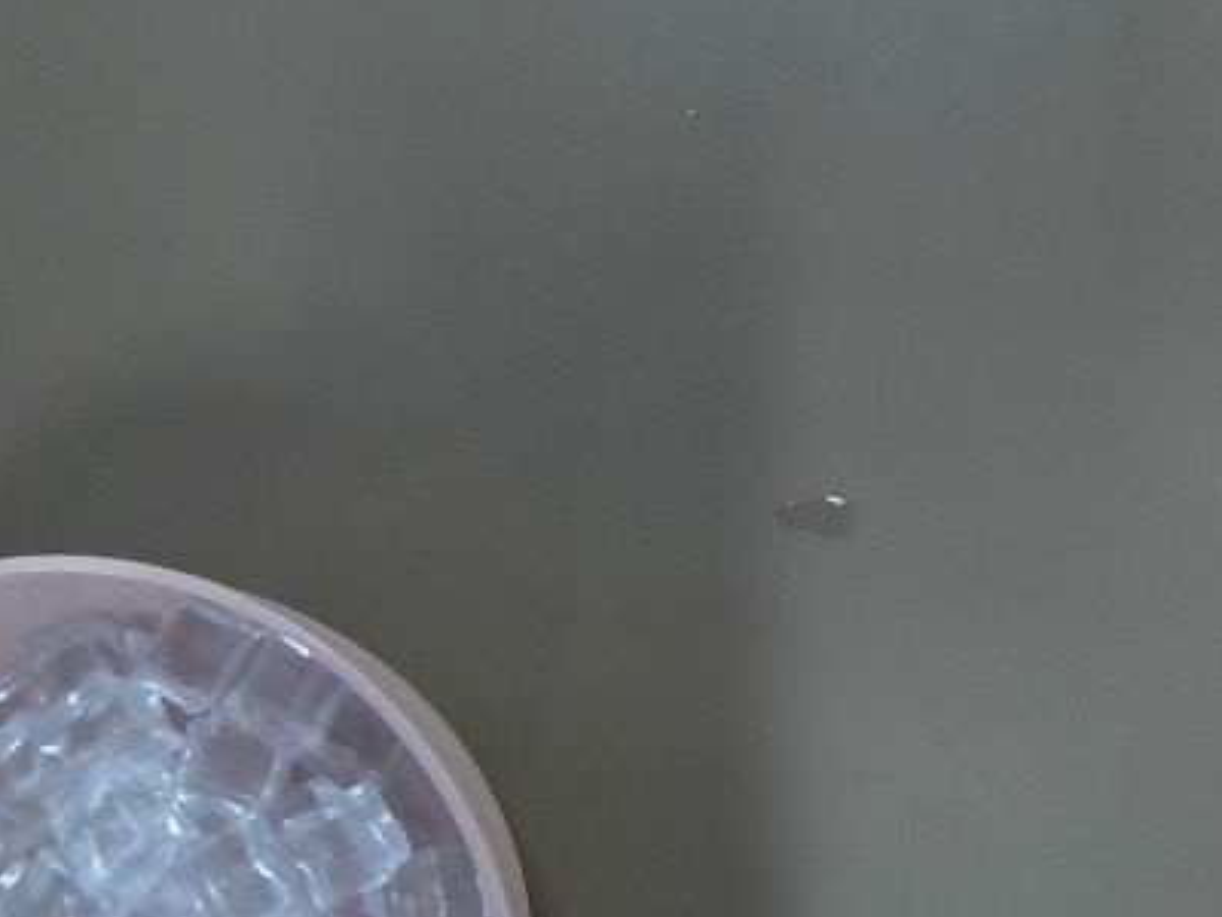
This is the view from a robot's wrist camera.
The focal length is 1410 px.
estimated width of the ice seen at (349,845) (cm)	2.5
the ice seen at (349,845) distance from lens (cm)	33.9
